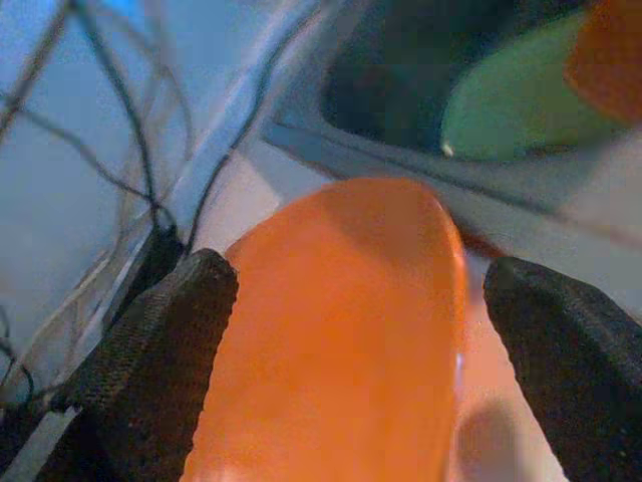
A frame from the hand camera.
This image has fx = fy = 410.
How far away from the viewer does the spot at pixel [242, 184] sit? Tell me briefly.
Estimated at 0.411 m.

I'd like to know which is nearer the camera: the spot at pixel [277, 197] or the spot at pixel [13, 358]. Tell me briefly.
Should be the spot at pixel [277, 197].

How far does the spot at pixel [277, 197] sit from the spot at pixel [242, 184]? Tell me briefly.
About 0.082 m.

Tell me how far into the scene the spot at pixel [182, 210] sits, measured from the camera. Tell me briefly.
Around 0.479 m.

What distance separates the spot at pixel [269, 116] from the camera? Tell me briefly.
Close to 0.436 m.

